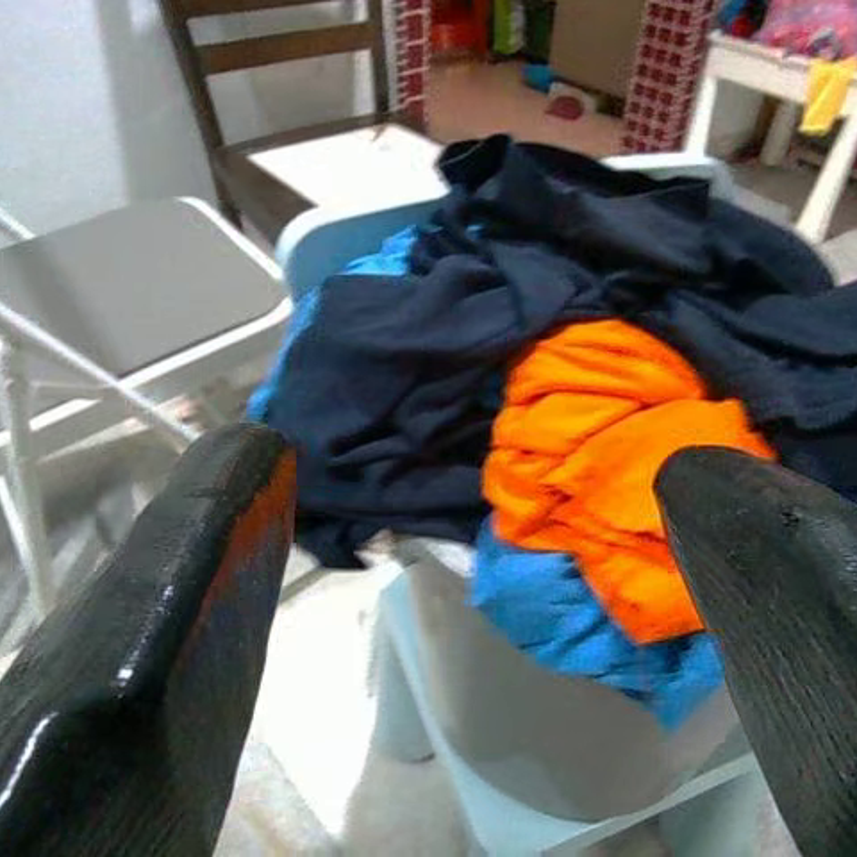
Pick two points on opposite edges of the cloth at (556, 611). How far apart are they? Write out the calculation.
Actual span ≈ 10.8 cm
Endpoints: (475, 565), (705, 695)
Apparent span = √((705 − 475)² + (695 − 565)²) = 264 px
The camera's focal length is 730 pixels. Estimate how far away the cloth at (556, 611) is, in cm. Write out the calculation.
Distance from the camera = focal length × actual span / apparent span = 730 × 10.8 / 264 = 29.9 cm
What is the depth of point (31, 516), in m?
0.739
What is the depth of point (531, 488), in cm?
32.6
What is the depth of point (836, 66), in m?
1.679
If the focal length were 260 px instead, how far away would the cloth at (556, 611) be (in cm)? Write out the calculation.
Distance from the camera = focal length × actual span / apparent span = 260 × 10.8 / 264 = 10.6 cm
